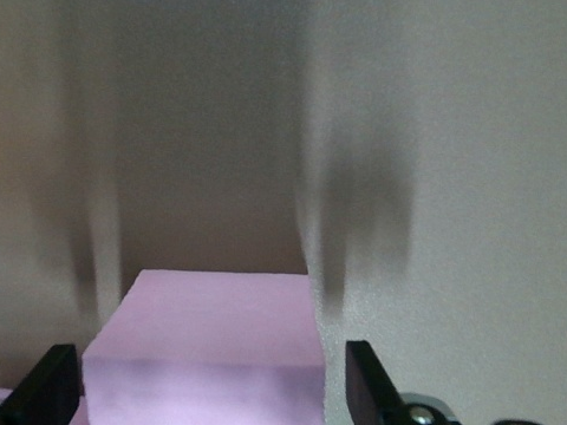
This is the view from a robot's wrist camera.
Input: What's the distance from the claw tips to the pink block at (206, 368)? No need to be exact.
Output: about 5 cm
